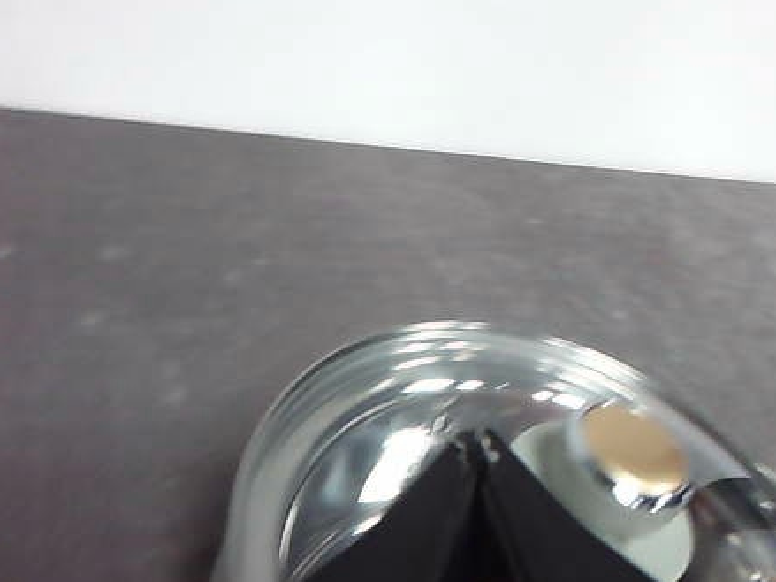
(1) Please say distance from gripper finger tip until the lid @ (426, 436). (Unit: inches)
Solution: Looks like 9.1 inches.
(2) Please say distance from gripper finger tip until the knob @ (631, 453). (Unit: inches)
Solution: Looks like 5.3 inches.
